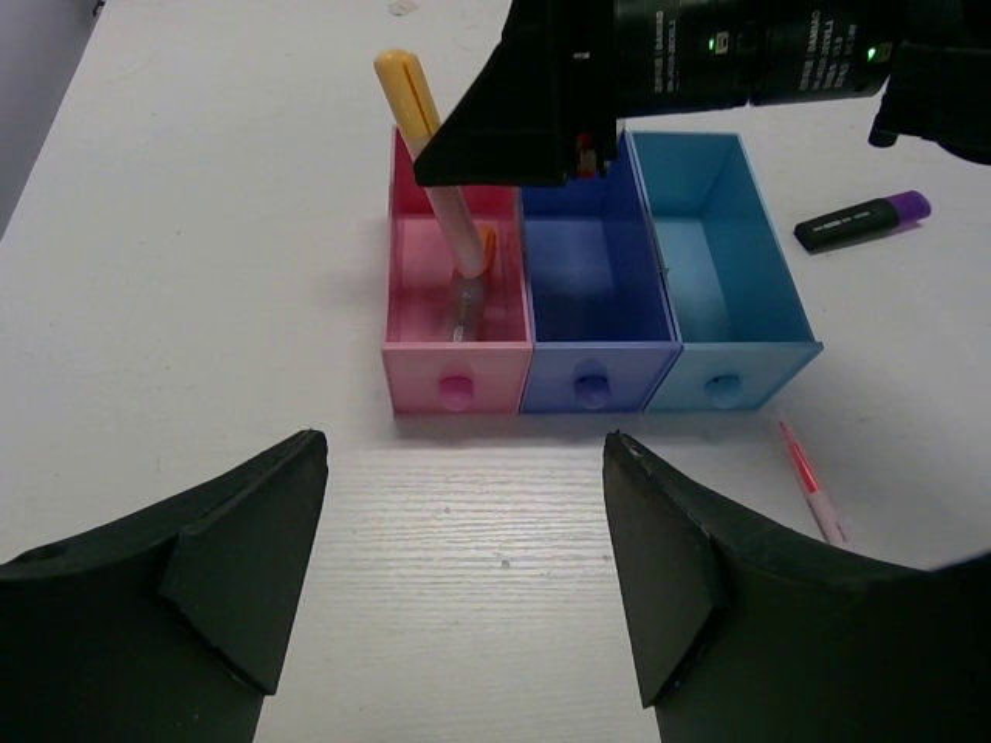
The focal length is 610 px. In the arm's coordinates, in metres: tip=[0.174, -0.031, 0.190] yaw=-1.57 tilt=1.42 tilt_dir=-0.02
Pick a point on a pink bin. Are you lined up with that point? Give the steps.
Pink bin: at (454, 380)
Where the gripper would land if it went straight down: (441, 594)
Gap right in the image ~ 0.002 m
Gap up in the image ~ 0.101 m
Image right, in the arm's axes = (cos(yaw), sin(yaw)) = (cos(-1.57), sin(-1.57)) = (0.001, -1.000)
Image up, in the arm's axes = (-sin(yaw), cos(yaw)) = (1.000, 0.001)
Move = gap right * image right + gap up * image up = 0.002 * (0.001, -1.000) + 0.101 * (1.000, 0.001) = (0.101, -0.002) m
Target = tip + move = (0.174, -0.031) + (0.101, -0.002) = (0.275, -0.033) m
Distance to move = sqrt(0.101**2 + (-0.002)**2) = 0.101 m
Lined up (within 0.02 m)? 0.101 >= 0.02, so no
